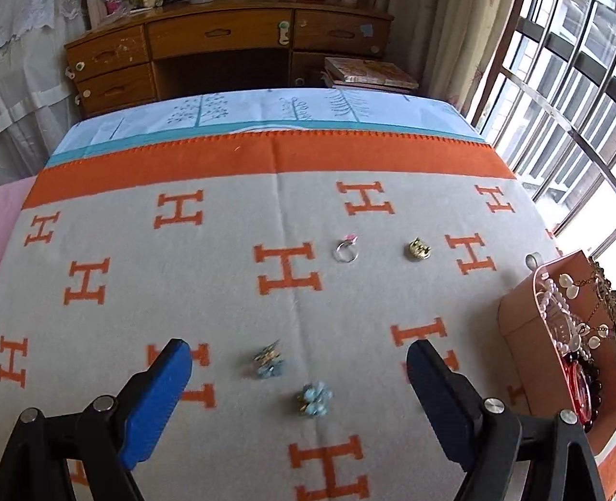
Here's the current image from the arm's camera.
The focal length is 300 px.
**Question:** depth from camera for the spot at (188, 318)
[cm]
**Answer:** 19.5 cm

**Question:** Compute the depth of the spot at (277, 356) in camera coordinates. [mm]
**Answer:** 184 mm

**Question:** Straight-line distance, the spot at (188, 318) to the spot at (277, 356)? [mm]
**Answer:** 70 mm

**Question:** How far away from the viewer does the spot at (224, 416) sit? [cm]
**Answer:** 15.9 cm

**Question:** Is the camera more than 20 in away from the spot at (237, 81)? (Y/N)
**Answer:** Y

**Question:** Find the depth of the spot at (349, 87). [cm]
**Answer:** 72.9 cm

